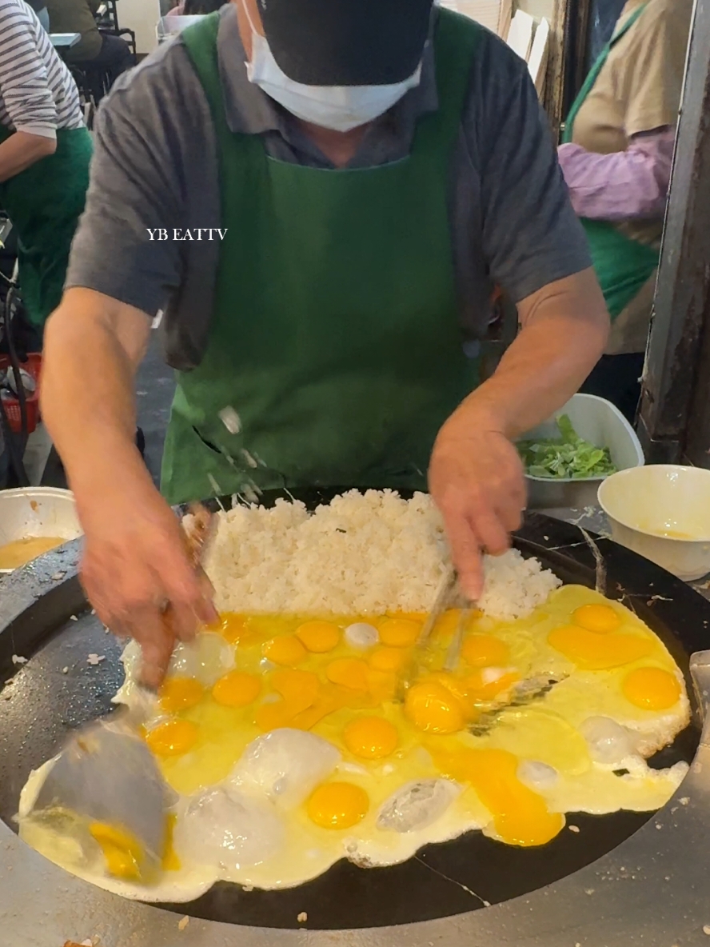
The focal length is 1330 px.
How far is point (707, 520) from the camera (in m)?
1.24
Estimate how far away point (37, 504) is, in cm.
147.8
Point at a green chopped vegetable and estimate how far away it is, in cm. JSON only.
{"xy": [565, 456], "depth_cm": 168.7}
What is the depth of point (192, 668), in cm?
109.9
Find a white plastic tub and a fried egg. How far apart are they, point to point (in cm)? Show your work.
White plastic tub: at (598, 435), depth: about 177.6 cm
Fried egg: at (390, 761), depth: about 103.1 cm
Offset across the image: about 40.6 cm
Depth offset = 177.6 - 103.1 = 74.5 cm
Straight-line distance = sqrt(offset across the image^2 + depth offset^2) = sqrt(40.6^2 + 74.5^2) = 84.8 cm
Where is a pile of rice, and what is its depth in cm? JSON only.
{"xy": [354, 561], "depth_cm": 118.0}
